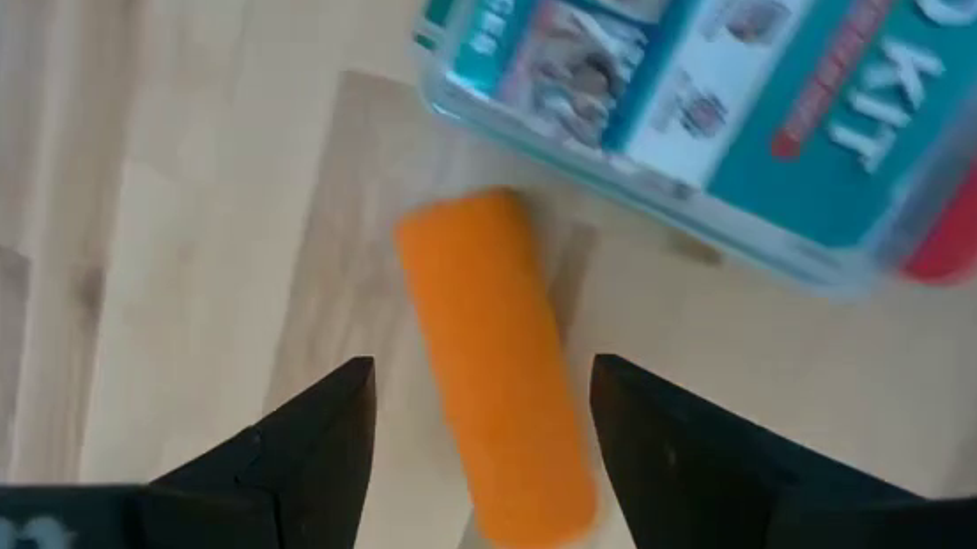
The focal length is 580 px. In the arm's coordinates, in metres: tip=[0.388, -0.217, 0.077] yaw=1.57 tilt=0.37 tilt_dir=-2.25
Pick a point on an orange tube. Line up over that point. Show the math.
Orange tube: at (494, 374)
Spot straight below the gripper: (531, 324)
Gap right in the picture ≈ -0.009 m
Gap up in the picture ≈ -0.014 m
Picture right, in the arm's axes = (cos(yaw), sin(yaw)) = (cos(1.57), sin(1.57)) = (0.001, 1.000)
Picture up, in the arm's axes = (-sin(yaw), cos(yaw)) = (-1.000, 0.001)
Move = gap right × picture right + gap up × picture up = -0.009 × (0.001, 1.000) + (-0.014) × (-1.000, 0.001) = (0.014, -0.009) m
Target = tip + move = (0.388, -0.217) + (0.014, -0.009) = (0.402, -0.226) m
Distance to move = √(0.014² + (-0.009)²) = 0.017 m
Lined up to begin with (within 0.02 m)? 0.017 < 0.02, so yes
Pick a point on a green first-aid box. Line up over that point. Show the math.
Green first-aid box: at (717, 100)
Spot straight below the gripper: (531, 324)
Gap right in the picture ≈ 0.042 m
Gap up in the picture ≈ 0.055 m
Picture right, in the arm's axes = (cos(yaw), sin(yaw)) = (cos(1.57), sin(1.57)) = (0.001, 1.000)
Picture up, in the arm's axes = (-sin(yaw), cos(yaw)) = (-1.000, 0.001)
Move = gap right × picture right + gap up × picture up = 0.042 × (0.001, 1.000) + 0.055 × (-1.000, 0.001) = (-0.055, 0.042) m
Target = tip + move = (0.388, -0.217) + (-0.055, 0.042) = (0.333, -0.175) m
Distance to move = √((-0.055)² + 0.042²) = 0.069 m
Lined up to begin with (within 0.02 m)? 0.069 ≥ 0.02, so no
